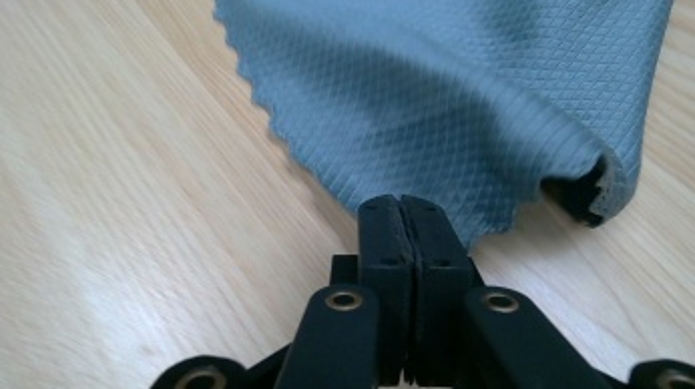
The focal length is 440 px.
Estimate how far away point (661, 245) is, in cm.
11.9
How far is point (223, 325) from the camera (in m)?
0.108
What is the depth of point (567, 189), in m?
0.122
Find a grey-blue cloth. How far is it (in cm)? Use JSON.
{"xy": [450, 93], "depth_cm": 11.2}
